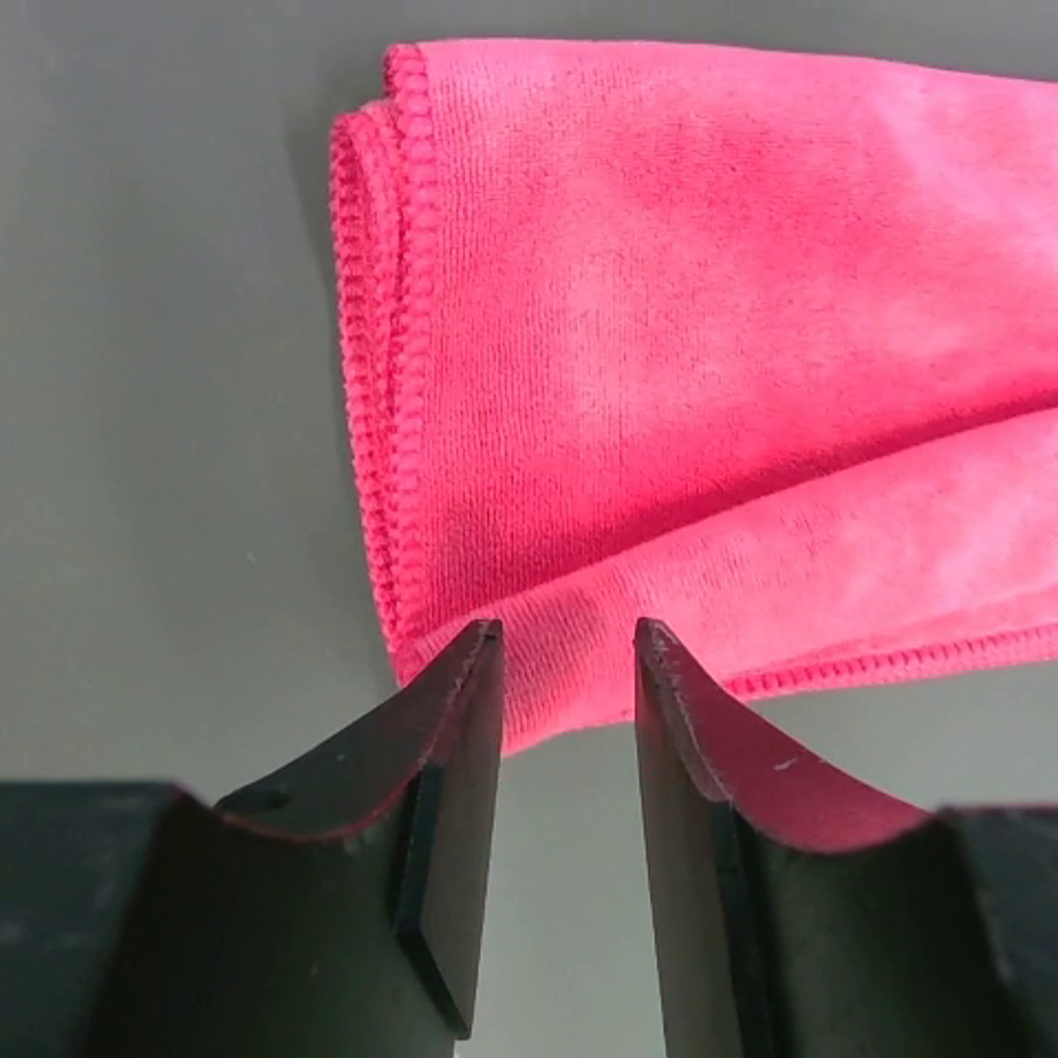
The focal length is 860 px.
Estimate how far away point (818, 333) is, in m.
0.191
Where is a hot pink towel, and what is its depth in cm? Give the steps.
Pixel: (829, 364)
Opposite edges: (793, 56), (793, 688)
Size in the image = 688 - 56 = 632 px
Actual size: about 13.9 cm
Depth = focal length * actual size / size in the image = 860 * 13.9 / 632 = 18.9 cm
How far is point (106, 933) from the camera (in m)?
0.031
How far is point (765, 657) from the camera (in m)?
0.182
